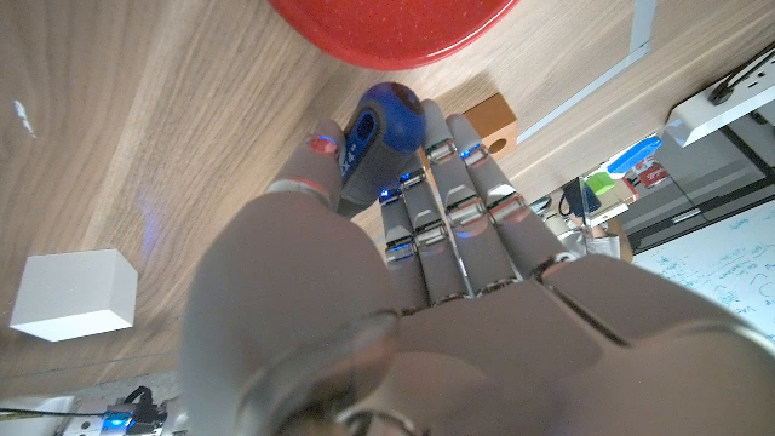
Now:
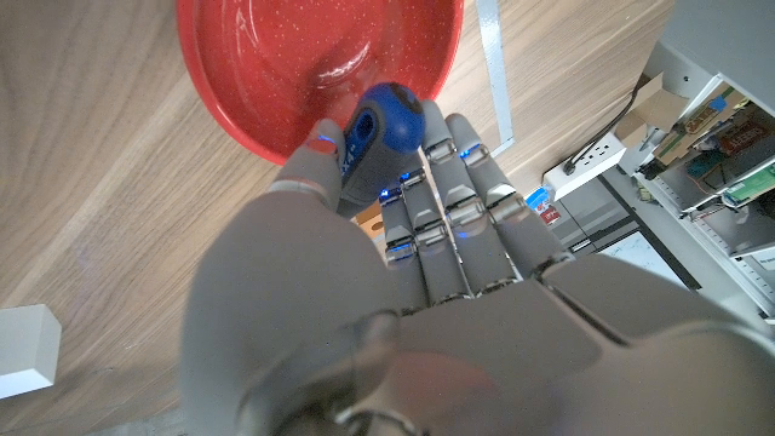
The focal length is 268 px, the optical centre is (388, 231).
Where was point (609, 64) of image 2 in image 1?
out of view
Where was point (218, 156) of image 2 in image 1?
[259, 67]
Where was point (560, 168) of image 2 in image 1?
[703, 97]
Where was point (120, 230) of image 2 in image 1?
[167, 169]
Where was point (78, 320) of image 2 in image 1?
[150, 268]
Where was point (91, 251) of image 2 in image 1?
[144, 193]
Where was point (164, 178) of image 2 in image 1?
[201, 100]
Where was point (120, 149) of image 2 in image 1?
[145, 54]
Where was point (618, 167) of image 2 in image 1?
[753, 114]
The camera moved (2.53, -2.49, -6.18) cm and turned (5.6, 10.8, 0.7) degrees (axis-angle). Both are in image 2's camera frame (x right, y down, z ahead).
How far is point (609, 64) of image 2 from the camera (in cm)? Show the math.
In image 1: out of view, so can't triangulate
Estimated depth ≈ 36.6 cm
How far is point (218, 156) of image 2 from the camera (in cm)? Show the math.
In image 1: (259, 67)
Lens distortion: small, but non-square pixels can throw off triangulation
Estimated depth ≈ 23.9 cm
